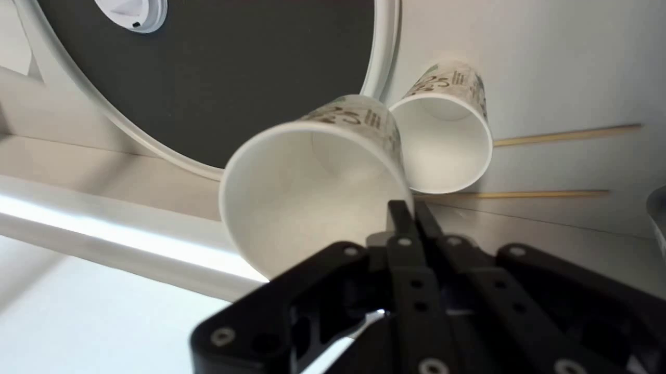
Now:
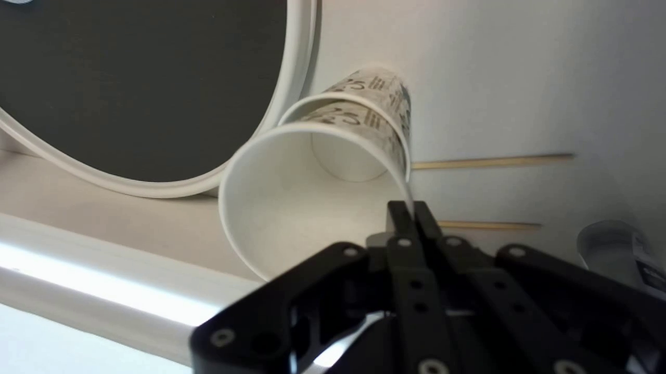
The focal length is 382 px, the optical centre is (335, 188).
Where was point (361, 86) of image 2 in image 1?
[446, 83]
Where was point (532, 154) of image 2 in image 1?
[600, 126]
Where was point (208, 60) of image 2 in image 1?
[303, 66]
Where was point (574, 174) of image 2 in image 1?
[642, 143]
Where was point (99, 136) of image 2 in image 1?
[207, 136]
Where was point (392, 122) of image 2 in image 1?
[479, 112]
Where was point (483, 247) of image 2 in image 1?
[553, 214]
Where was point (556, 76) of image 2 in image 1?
[623, 55]
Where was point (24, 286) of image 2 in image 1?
[156, 262]
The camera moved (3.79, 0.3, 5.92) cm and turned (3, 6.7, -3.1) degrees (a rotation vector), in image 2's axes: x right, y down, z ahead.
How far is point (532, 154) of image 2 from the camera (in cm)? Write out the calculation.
Same point in image 1: (600, 126)
Lens distortion: small
Corrected for the turn = (600, 126) rotated by (-3, -6.7, 3.1) degrees = (539, 162)
Shift in y = 162 - 154 = 8 px, too small to triangulate
Depth ≈ 31.2 cm
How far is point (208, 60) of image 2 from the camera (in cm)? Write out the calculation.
Same point in image 1: (303, 66)
Lens distortion: small
Corrected for the turn = (303, 66) rotated by (-3, -6.7, 3.1) degrees = (264, 83)
Shift in x = 264 - 208 = 56 px
Pixels from centre = 264 - 335 = -71 px
Depth = (focal length · move right - pixels from centre · move ahead) / shift = (382 · 3.79 - (-71) · 5.92) / 56 = (1447.78 - (-420.32)) / 56 = 1868.1 / 56 = 33.4 cm
